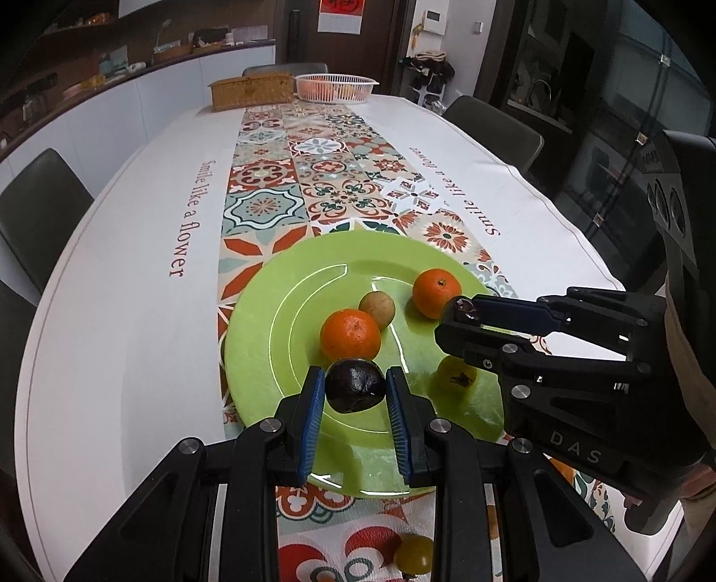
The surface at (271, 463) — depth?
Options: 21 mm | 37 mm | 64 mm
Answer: 64 mm
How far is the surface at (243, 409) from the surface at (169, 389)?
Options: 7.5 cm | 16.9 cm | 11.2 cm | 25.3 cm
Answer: 7.5 cm
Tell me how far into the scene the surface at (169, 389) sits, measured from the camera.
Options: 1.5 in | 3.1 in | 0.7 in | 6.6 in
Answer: 6.6 in
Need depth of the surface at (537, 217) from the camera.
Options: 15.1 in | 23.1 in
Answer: 15.1 in
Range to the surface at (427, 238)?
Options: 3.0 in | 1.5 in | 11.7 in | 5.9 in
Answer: 11.7 in
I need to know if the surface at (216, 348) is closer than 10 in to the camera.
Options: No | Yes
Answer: Yes
